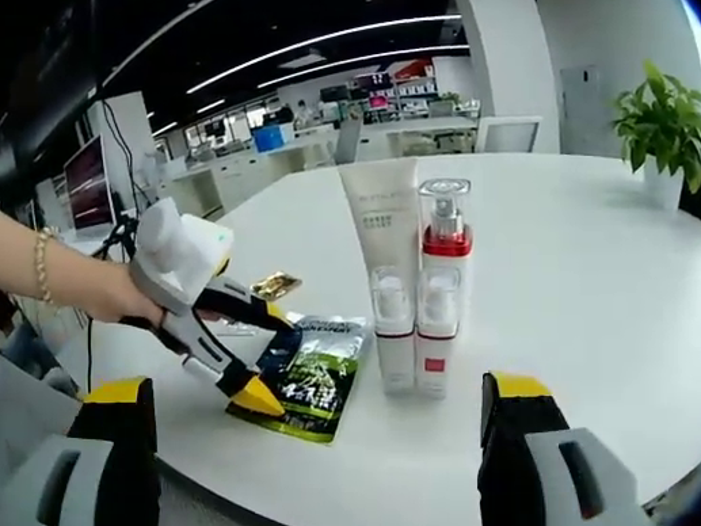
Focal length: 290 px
how far apart the surface at (193, 340) and the surface at (415, 143)
I need it in inches. -> approx. 163.2 in
The surface at (467, 187) and the surface at (468, 349): which one is nearer to the camera? -> the surface at (467, 187)
I'd like the distance from the camera to the surface at (403, 217). I need it in inches. -> approx. 8.4 in
